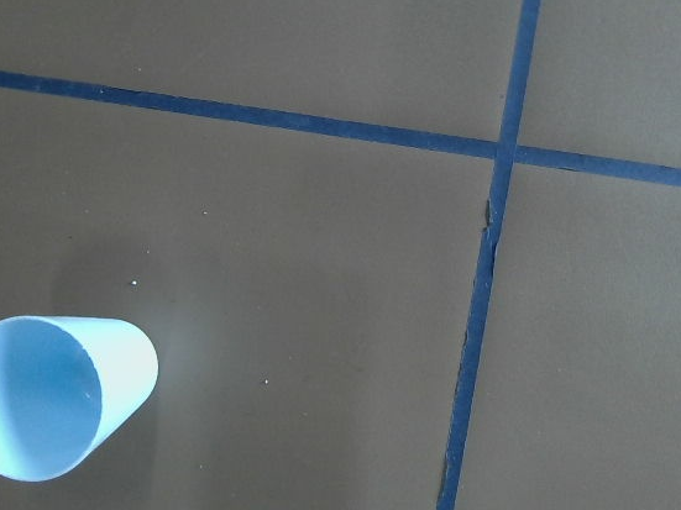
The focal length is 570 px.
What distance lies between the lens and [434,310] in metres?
0.329

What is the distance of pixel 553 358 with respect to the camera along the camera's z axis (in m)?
0.323

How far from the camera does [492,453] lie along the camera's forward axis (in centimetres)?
32.7

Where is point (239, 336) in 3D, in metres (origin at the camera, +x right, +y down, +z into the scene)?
(-0.060, 0.049, 0.342)

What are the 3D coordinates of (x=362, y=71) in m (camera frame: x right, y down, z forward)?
(0.013, -0.108, 0.333)

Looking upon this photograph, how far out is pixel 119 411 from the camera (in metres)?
0.284

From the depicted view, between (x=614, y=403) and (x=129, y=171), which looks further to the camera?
(x=129, y=171)

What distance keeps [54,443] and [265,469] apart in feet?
0.378

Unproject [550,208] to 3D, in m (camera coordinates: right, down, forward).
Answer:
(0.119, -0.027, 0.322)

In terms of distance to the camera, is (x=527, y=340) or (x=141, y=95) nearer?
(x=527, y=340)

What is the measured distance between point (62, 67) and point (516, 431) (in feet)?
1.140

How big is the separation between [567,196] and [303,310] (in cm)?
16.5

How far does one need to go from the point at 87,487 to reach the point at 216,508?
82 mm

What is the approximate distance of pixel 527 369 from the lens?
1.064 feet

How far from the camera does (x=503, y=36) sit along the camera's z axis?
32.4cm

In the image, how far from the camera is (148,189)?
1.138 feet

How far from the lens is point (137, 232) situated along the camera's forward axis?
0.348 m

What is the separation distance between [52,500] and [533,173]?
1.149ft

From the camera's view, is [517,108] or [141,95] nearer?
[517,108]

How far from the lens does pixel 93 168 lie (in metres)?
0.351

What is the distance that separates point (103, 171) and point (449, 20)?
0.737ft
